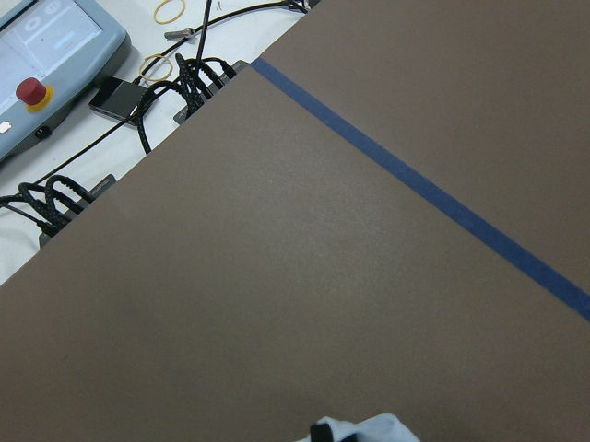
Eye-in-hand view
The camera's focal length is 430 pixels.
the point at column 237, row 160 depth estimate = 280 millimetres
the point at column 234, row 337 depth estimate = 229 millimetres
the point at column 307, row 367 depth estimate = 212 millimetres
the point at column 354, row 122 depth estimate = 268 millimetres
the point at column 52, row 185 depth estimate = 339 millimetres
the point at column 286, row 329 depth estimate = 223 millimetres
